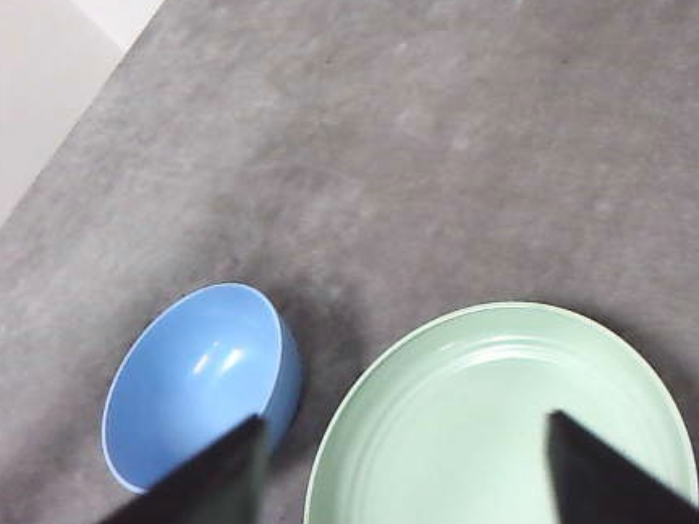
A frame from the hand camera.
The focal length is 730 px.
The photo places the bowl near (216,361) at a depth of 19.9 in.
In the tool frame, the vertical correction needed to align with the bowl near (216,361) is 6.9 in down.
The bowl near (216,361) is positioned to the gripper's left.
